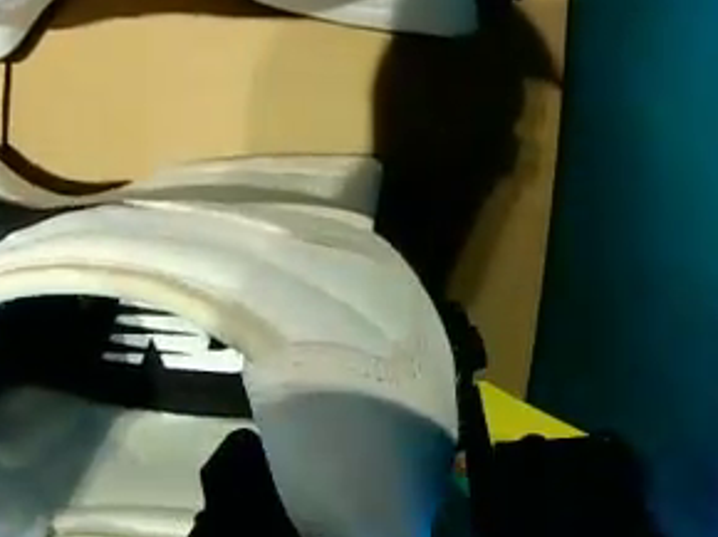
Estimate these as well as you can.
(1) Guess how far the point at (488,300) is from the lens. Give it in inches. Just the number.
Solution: 6.8
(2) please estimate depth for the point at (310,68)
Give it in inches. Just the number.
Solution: 6.1
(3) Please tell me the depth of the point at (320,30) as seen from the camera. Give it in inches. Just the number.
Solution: 6.0
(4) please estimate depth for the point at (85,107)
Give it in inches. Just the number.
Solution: 6.4
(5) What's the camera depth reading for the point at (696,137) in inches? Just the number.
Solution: 3.2
